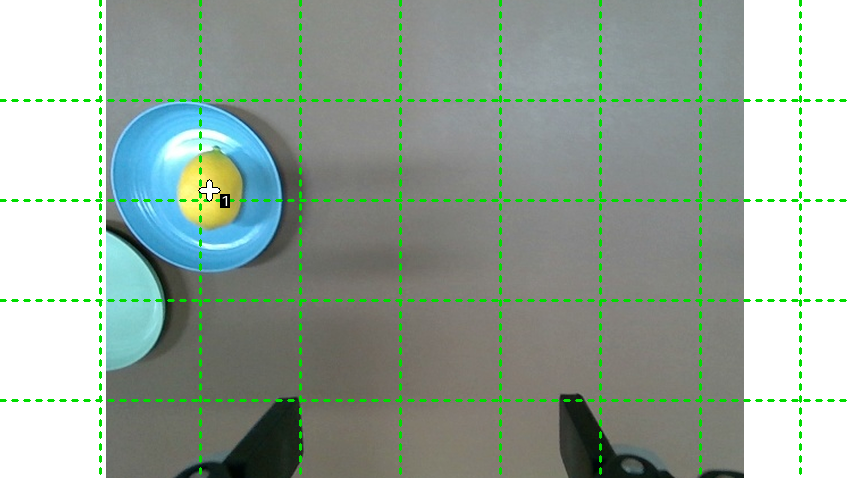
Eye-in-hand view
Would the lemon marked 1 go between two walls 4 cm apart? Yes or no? No
